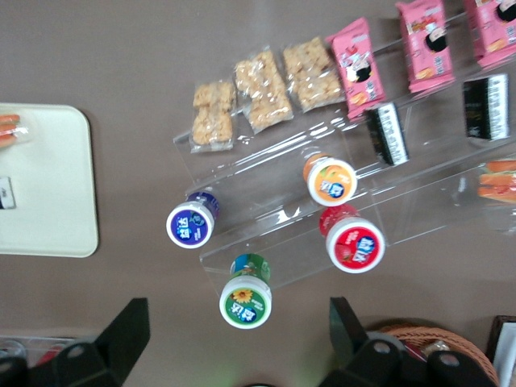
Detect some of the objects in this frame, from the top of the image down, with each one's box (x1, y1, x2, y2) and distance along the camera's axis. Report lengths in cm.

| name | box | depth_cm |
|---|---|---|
| pink snack package | [396, 0, 455, 93] | 41.4 |
| clear plastic tray | [175, 14, 516, 292] | 54.0 |
| pink snack package | [327, 18, 385, 119] | 42.4 |
| white tray | [0, 103, 98, 258] | 54.2 |
| brown wicker basket | [381, 325, 499, 385] | 53.6 |
| clear plastic tray | [0, 336, 74, 368] | 61.9 |

